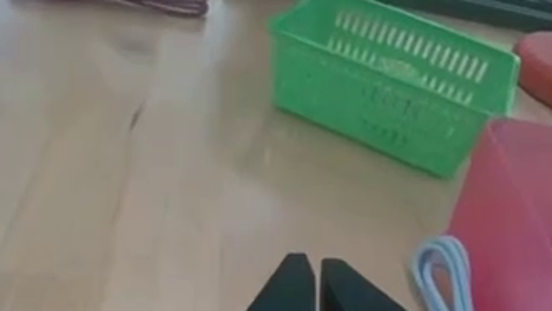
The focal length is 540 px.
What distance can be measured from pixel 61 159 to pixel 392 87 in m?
0.187

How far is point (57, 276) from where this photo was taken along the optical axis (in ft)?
0.720

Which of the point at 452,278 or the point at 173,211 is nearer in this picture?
the point at 452,278

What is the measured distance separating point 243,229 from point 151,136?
8.6 cm

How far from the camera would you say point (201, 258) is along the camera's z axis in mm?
245

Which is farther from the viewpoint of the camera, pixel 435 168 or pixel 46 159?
pixel 435 168

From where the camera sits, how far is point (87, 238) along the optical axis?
0.240m

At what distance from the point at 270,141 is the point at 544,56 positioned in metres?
0.303

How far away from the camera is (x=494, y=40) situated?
23.02 inches

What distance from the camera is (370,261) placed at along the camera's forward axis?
268 mm

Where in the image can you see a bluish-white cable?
[444,288]

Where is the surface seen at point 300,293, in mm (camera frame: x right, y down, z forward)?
(4, 22, 84)

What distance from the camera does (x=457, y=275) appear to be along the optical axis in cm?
24.2

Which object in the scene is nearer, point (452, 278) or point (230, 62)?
point (452, 278)

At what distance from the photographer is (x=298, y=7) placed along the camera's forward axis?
0.372 meters

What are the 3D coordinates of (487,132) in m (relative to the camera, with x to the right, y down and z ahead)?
(0.103, -0.011, 0.266)

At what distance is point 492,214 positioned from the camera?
24.7 cm

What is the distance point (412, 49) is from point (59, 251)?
0.943ft
